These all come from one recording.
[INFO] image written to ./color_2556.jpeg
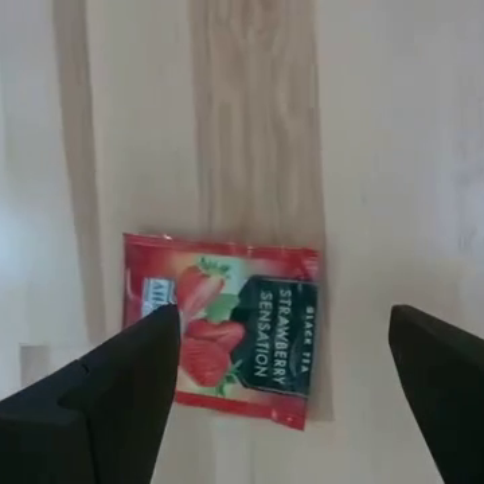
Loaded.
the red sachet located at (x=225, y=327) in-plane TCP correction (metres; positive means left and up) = [+0.017, -0.028]
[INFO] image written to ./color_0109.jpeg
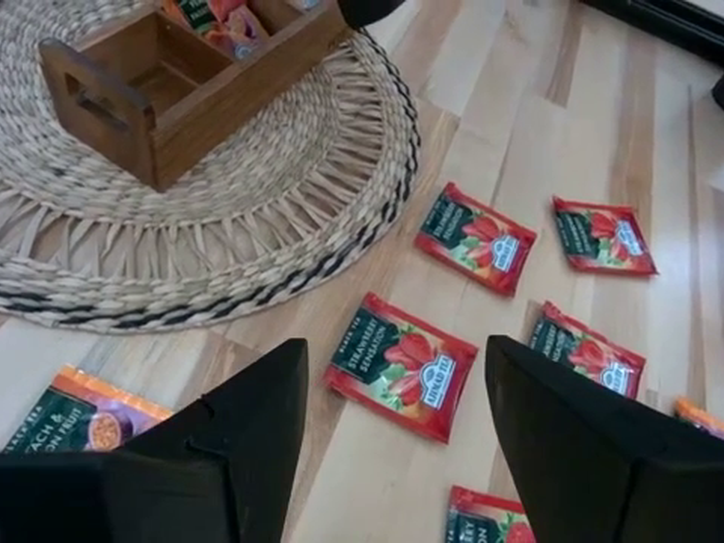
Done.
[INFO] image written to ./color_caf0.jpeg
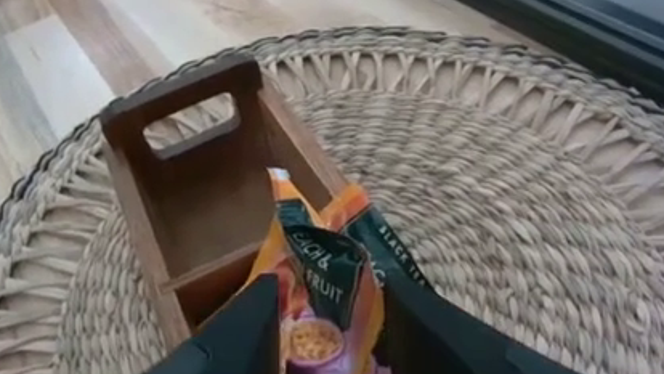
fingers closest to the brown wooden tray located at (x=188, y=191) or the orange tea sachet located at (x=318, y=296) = orange tea sachet
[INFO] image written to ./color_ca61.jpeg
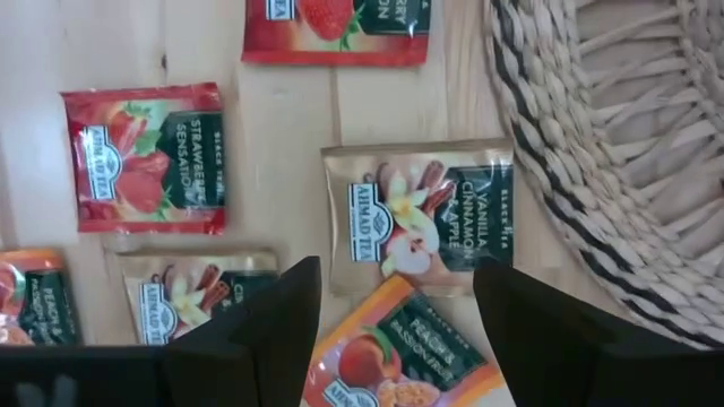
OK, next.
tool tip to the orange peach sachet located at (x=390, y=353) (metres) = 0.070
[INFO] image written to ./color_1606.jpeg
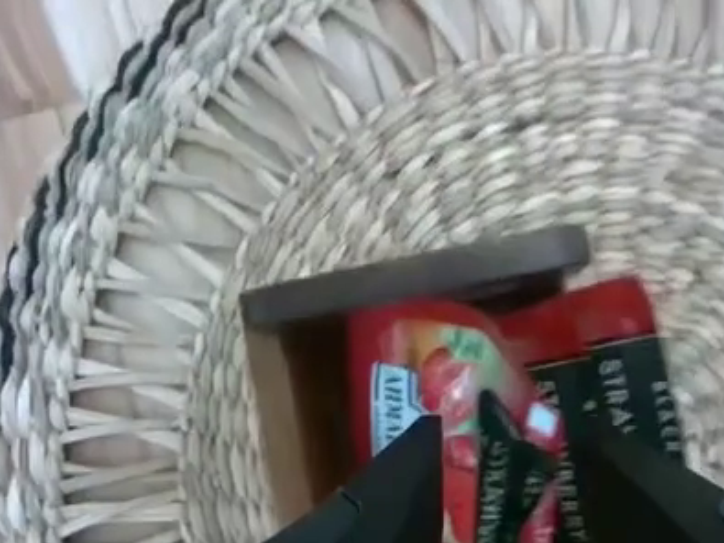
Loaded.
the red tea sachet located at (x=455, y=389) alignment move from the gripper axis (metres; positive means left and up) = [+0.010, +0.002]
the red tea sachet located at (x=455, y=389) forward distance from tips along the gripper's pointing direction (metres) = 0.014
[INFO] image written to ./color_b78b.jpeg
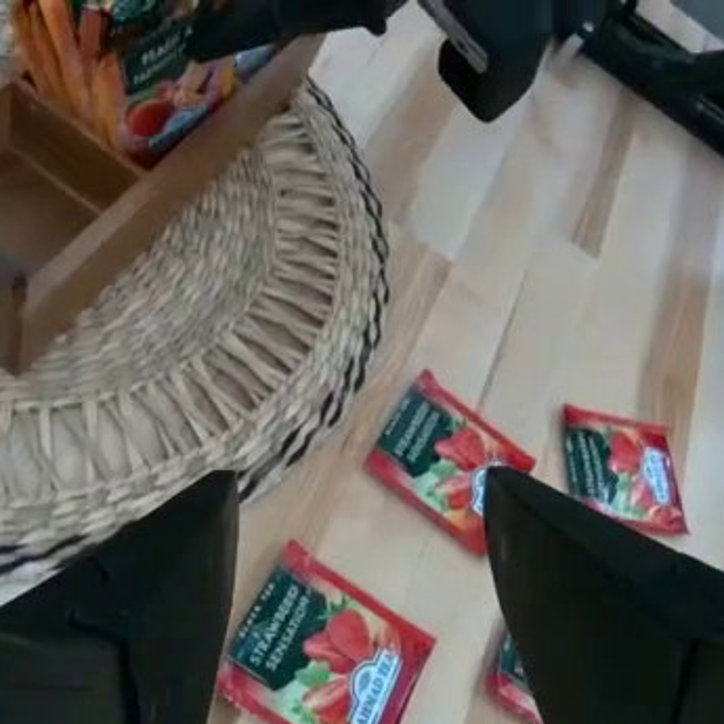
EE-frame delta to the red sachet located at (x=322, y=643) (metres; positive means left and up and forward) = [+0.003, -0.132, +0.120]
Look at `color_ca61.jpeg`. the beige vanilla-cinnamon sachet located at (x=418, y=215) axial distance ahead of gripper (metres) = 0.047
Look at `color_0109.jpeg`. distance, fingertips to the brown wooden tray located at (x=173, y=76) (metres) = 0.307
